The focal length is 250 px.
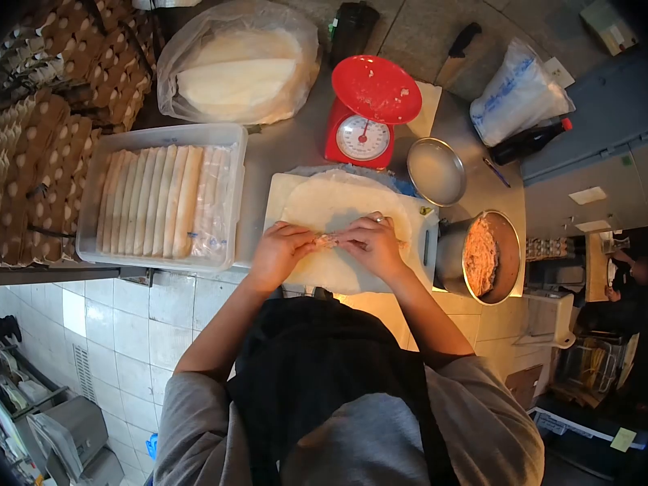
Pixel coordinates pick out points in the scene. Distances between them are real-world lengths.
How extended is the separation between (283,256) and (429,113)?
1.774 feet

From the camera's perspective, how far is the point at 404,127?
550mm

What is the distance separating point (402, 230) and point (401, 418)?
1.257 ft

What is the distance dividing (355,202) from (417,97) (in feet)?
0.816

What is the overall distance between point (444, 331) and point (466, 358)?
6.8cm

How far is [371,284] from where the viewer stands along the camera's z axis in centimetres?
48.1

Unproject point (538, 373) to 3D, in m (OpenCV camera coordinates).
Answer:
(2.083, 1.235, 1.449)

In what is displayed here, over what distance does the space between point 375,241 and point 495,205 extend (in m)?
0.459

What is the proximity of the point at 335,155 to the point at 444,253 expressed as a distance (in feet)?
1.051

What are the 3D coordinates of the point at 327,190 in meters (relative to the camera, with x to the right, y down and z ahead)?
(0.008, -0.104, 0.488)

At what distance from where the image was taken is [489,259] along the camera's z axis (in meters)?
0.503

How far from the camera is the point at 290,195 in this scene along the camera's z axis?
0.472 meters

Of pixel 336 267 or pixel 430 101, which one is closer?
pixel 336 267

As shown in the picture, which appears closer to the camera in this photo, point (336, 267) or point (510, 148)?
point (336, 267)

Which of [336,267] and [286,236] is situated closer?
[286,236]

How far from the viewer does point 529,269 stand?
1.799 m

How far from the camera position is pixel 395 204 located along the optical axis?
508mm

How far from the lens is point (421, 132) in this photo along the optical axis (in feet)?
1.786

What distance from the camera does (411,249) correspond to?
507mm

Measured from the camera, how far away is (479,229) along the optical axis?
515mm

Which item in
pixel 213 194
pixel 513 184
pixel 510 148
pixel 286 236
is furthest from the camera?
pixel 513 184

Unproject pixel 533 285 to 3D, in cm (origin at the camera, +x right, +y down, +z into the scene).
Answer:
(192.6, 36.7, 164.3)

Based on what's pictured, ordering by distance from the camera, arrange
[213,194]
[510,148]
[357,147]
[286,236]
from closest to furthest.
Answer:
[286,236] < [213,194] < [357,147] < [510,148]
